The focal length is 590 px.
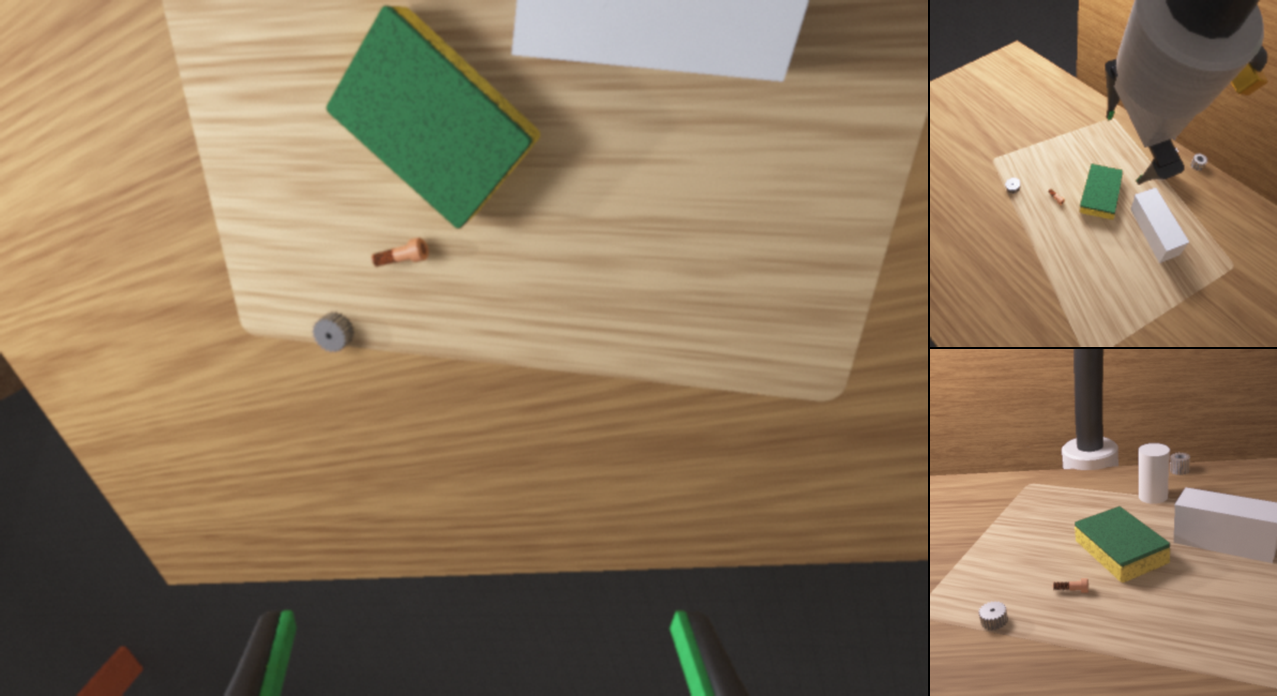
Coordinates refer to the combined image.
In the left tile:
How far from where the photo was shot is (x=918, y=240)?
30.6 centimetres

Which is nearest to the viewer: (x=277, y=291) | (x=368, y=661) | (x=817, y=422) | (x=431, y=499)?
(x=817, y=422)

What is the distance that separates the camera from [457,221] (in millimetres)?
348

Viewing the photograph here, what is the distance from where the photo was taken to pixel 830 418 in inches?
14.29

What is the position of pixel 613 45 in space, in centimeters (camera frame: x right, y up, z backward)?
(6.6, 13.3, -26.1)

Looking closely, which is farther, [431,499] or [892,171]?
[431,499]

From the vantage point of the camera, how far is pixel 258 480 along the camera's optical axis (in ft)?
1.844

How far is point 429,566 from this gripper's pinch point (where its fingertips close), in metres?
0.451

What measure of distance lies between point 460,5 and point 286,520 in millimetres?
468

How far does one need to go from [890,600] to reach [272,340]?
4.593 feet

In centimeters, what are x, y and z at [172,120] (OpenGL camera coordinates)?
(-20.1, 15.7, -41.0)

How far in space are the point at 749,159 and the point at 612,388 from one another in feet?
0.533

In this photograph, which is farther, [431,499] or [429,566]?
[429,566]

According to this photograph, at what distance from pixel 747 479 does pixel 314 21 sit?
400mm

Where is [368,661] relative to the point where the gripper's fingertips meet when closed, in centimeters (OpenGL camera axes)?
(-31.8, -98.3, -183.7)

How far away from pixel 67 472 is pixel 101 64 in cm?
201.3

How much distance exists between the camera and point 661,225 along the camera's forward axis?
0.342 meters

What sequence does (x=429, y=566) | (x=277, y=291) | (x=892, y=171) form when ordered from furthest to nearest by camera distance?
1. (x=429, y=566)
2. (x=277, y=291)
3. (x=892, y=171)

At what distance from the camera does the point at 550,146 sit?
0.341 m

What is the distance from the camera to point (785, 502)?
39.9 cm

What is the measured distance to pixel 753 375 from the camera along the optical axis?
366 mm

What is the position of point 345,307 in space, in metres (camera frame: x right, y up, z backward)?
(-0.088, 0.031, -0.438)

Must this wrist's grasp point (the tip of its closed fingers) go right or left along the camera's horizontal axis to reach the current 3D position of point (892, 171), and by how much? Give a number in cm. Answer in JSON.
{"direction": "right", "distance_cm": 21.0}

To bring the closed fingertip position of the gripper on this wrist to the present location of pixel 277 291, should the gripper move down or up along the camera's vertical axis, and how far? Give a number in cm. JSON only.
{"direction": "up", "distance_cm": 9.7}

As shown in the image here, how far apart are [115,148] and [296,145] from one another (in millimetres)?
154

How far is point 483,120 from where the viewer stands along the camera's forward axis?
0.317 m

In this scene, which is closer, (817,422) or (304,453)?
(817,422)
